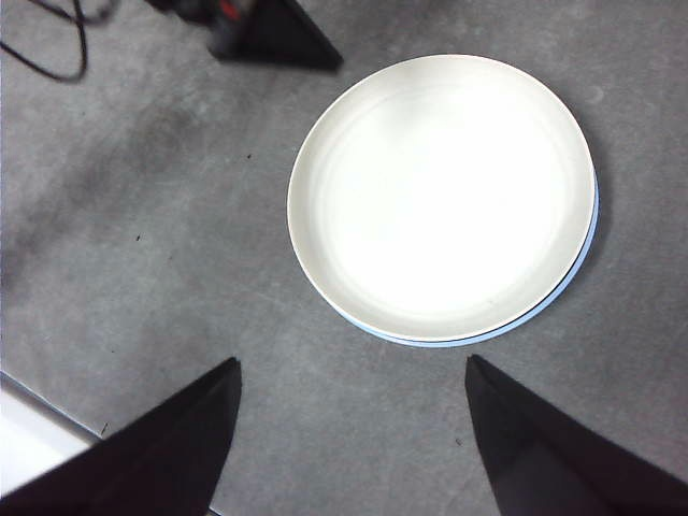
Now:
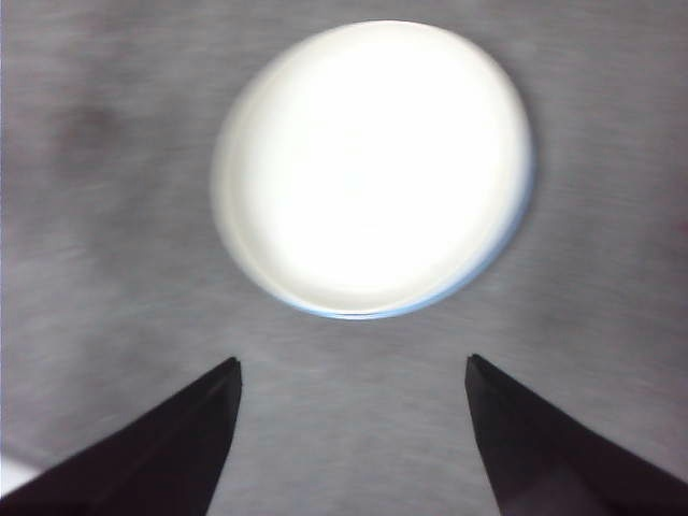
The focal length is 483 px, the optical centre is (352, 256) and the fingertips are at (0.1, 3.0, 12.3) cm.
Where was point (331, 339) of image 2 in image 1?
[377, 360]
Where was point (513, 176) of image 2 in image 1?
[579, 221]
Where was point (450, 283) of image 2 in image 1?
[508, 319]
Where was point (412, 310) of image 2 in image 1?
[463, 343]
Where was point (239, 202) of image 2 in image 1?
[305, 213]
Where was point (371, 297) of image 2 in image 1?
[422, 324]
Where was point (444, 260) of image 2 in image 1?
[502, 297]
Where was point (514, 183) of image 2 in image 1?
[580, 228]
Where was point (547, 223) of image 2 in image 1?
[610, 272]
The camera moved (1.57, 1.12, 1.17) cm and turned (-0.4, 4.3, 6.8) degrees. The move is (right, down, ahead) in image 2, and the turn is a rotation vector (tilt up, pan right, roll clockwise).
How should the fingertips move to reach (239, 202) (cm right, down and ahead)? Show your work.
In image 1: (305, 213)
Lens distortion: small
Corrected for the turn = (305, 213) rotated by (0.4, -4.3, -6.8) degrees = (263, 217)
Disparity in x = 263 − 239 = 24 px
Pixels from centre = 263 − 352 = -89 px
Depth = (focal length × move right − pixels from centre × move ahead) ÷ disparity = (483 × 1.57 − (-89) × 1.17) ÷ 24 = (758.31 − (-104.13)) ÷ 24 = 862.44 ÷ 24 = 35.9 cm
Right of the camera = (x − centre x) × depth ÷ focal length = (239 − 352) × 35.9 ÷ 483 = -8.4 cm
Down from the camera = (y − centre y) × depth ÷ focal length = (202 − 256) × 35.9 ÷ 483 = -4.0 cm
Offset = (right, down, depth) − fingertips = (-8.4, -4.0, 35.9) − (0.1, 3.0, 12.3) = (-8.5, -7.0, 23.6) cm
Would the fingertips close on that exact spot? no
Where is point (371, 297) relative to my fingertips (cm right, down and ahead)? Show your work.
In image 1: (422, 324)
Lens distortion: small
Corrected for the turn = (422, 324) rotated by (0.4, -4.3, -6.8) degrees = (393, 313)
Disparity in x = 393 − 371 = 22 px
Pixels from centre = 393 − 352 = 41 px
Depth = (focal length × move right − pixels from centre × move ahead) ÷ disparity = (483 × 1.57 − 41 × 1.17) ÷ 22 = (758.31 − 47.97) ÷ 22 = 710.34 ÷ 22 = 32.3 cm
Right of the camera = (x − centre x) × depth ÷ focal length = (371 − 352) × 32.3 ÷ 483 = 1.3 cm
Down from the camera = (y − centre y) × depth ÷ focal length = (297 − 256) × 32.3 ÷ 483 = 2.7 cm
Offset = (right, down, depth) − fingertips = (1.3, 2.7, 32.3) − (0.1, 3.0, 12.3) = (1.2, -0.3, 20.0) cm
Would the fingertips close on that exact spot? no
